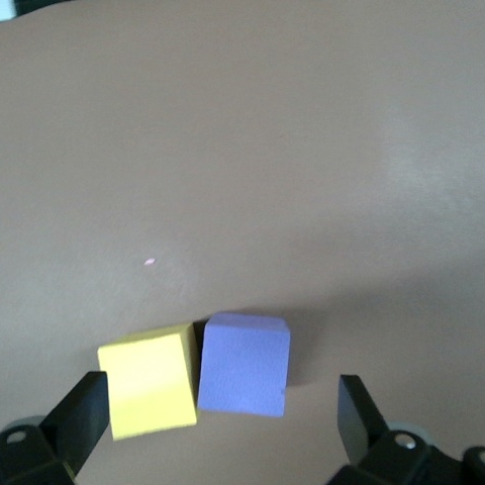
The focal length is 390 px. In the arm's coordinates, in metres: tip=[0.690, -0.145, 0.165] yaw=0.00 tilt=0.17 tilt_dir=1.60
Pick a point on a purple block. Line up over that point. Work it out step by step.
Purple block: at (247, 348)
Going straight down, the gripper lands at: (235, 349)
Gap right in the image: about 0.008 m
Gap up in the image: about 0.001 m
Image right, in the arm's axes = (cos(yaw), sin(yaw)) = (cos(0.00), sin(0.00)) = (1.000, 0.000)
Image up, in the arm's axes = (-sin(yaw), cos(yaw)) = (0.000, 1.000)
Move = gap right * image right + gap up * image up = 0.008 * (1.000, 0.000) + 0.001 * (0.000, 1.000) = (0.008, 0.001) m
Target = tip + move = (0.690, -0.145) + (0.008, 0.001) = (0.698, -0.144) m
Distance to move = sqrt(0.008^2 + 0.001^2) = 0.008 m
Already lined up (within 0.02 m)? 0.008 < 0.02, so yes
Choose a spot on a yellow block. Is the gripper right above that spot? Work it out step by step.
Yellow block: at (150, 366)
Going straight down, the gripper lands at: (235, 349)
Gap right in the image: about -0.060 m
Gap up in the image: about -0.011 m
Image right, in the arm's axes = (cos(yaw), sin(yaw)) = (cos(0.00), sin(0.00)) = (1.000, 0.000)
Image up, in the arm's axes = (-sin(yaw), cos(yaw)) = (0.000, 1.000)
Move = gap right * image right + gap up * image up = -0.060 * (1.000, 0.000) + (-0.011) * (0.000, 1.000) = (-0.060, -0.011) m
Target = tip + move = (0.690, -0.145) + (-0.060, -0.011) = (0.630, -0.156) m
Distance to move = sqrt((-0.060)^2 + (-0.011)^2) = 0.061 m
Lined up (within 0.02 m)? 0.061 >= 0.02, so no
